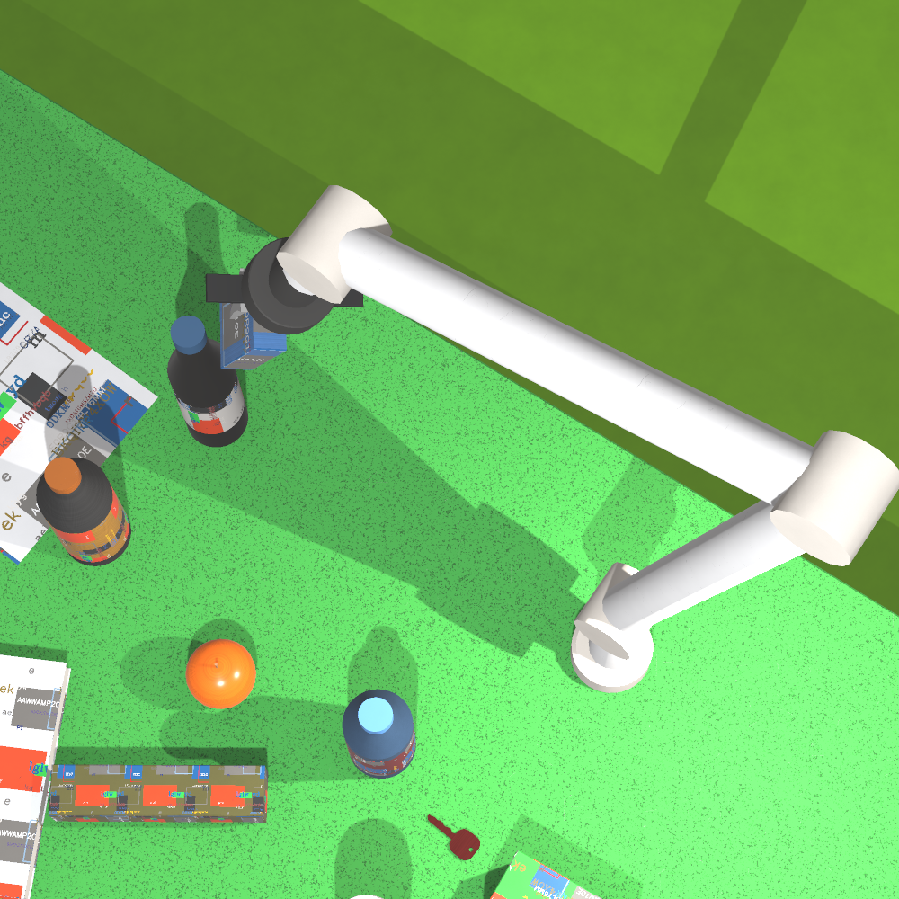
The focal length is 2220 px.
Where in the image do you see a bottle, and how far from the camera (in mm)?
[84, 511], 1967 mm

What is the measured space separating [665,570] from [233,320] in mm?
428

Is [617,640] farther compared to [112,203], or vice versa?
[112,203]

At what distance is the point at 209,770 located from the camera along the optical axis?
78.80 inches

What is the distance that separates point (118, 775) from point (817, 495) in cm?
88.4

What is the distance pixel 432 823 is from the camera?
2019 mm

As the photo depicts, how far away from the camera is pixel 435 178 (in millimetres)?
3262

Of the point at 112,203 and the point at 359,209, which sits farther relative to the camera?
the point at 112,203

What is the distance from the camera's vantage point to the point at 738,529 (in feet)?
4.906

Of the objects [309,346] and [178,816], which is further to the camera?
[309,346]

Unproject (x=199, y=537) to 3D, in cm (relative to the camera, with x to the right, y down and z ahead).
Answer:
(-23.8, 8.3, 210.9)

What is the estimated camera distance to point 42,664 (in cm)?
204.6

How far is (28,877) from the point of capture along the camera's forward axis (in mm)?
1995

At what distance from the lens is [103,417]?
214.7cm

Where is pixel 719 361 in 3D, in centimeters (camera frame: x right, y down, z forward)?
(38.5, -12.5, 316.7)

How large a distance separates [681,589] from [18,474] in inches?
29.80

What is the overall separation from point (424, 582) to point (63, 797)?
38.7 centimetres

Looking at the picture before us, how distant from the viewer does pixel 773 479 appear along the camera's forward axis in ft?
4.477
